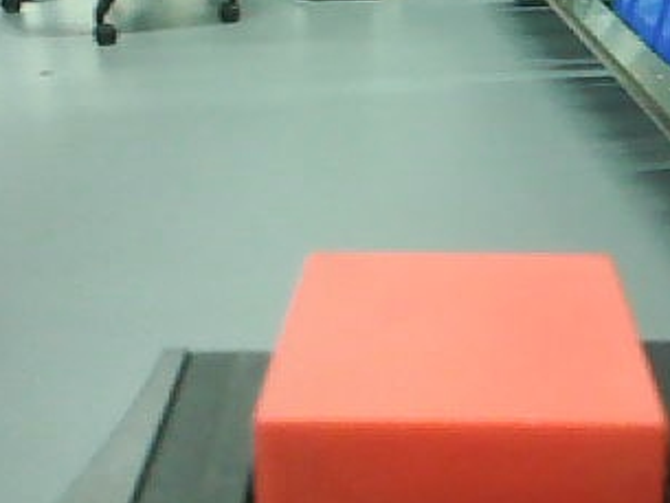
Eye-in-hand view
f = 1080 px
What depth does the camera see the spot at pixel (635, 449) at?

8.6 centimeters

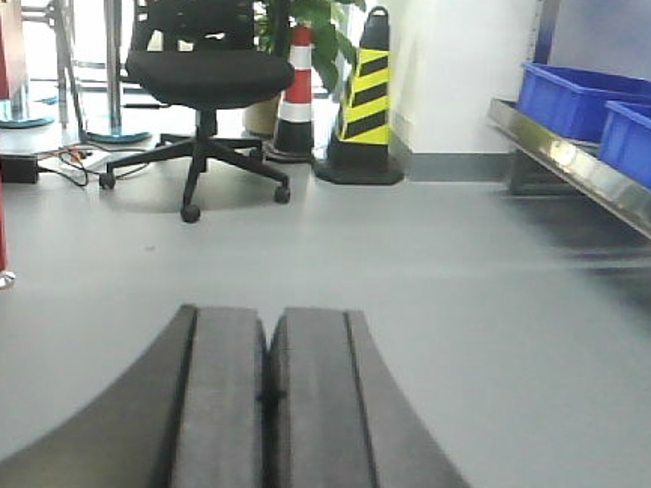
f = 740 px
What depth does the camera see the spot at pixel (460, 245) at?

233.5 centimeters

